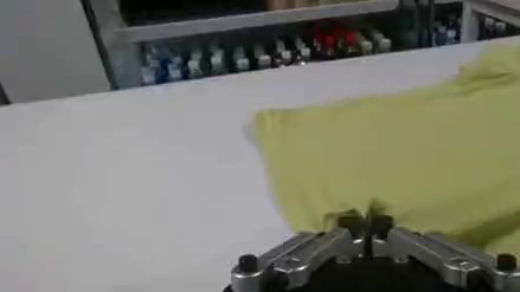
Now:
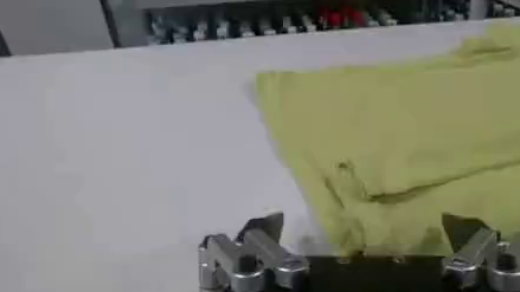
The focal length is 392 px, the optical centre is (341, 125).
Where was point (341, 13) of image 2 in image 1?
[335, 35]
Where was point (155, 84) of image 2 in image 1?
[152, 129]
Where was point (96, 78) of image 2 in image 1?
[92, 125]
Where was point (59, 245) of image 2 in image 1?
out of view
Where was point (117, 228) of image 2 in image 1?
out of view
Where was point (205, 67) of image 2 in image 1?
[202, 108]
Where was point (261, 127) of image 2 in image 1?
[262, 172]
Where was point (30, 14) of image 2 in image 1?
[23, 50]
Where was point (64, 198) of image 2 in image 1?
[63, 263]
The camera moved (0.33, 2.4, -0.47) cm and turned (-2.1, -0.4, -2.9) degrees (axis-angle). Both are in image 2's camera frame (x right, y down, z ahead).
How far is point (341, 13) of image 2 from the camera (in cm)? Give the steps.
Match in image 1: (335, 35)
Lens distortion: small
With the camera's turn undone = (335, 35) rotated by (2.1, 0.4, 2.9) degrees = (343, 20)
Parallax in y = 20 - 13 = 7 px, too small to triangulate
Depth ~ 138.3 cm
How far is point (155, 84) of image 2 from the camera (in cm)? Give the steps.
Match in image 1: (152, 129)
Lens distortion: small
With the camera's turn undone = (152, 129) rotated by (2.1, 0.4, 2.9) degrees = (156, 105)
Parallax in y = 105 - 84 = 21 px
Pixels from centre = 105 - 125 = -20 px
Depth = (focal length * move down - pixels from centre * move ahead) / parallax = (392 * 2.4 - (-20) * (-0.47)) / 21 = (940.8 - 9.4) / 21 = 931.4 / 21 = 44.4 cm
